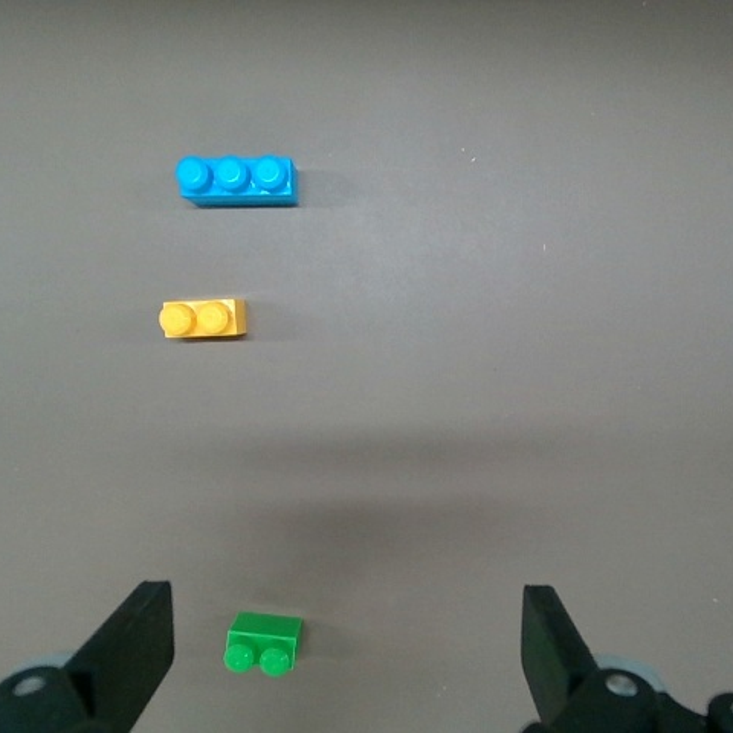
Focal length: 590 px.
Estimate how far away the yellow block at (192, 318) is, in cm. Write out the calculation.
Real span ≈ 7.0 cm
Endpoints: (159, 320), (244, 317)
Apparent span = sqrt((244 - 159)^2 + (320 - 317)^2) = 85 px
Depth = focal length * real span / apparent span = 590 * 7.0 / 85 = 48.6 cm
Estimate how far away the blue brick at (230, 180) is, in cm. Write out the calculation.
Real span ≈ 9.6 cm
Endpoints: (177, 180), (295, 180)
Apparent span = 295 - 177 = 118 px
Depth = focal length * real span / apparent span = 590 * 9.6 / 118 = 48.0 cm
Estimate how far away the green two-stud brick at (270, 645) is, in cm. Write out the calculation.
Real span ≈ 6.2 cm
Endpoints: (228, 640), (296, 648)
Apparent span = sqrt((296 - 228)^2 + (648 - 640)^2) = 68 px
Depth = focal length * real span / apparent span = 590 * 6.2 / 68 = 53.8 cm
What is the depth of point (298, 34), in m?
0.524
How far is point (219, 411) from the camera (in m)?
0.552
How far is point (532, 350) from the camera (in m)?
0.549
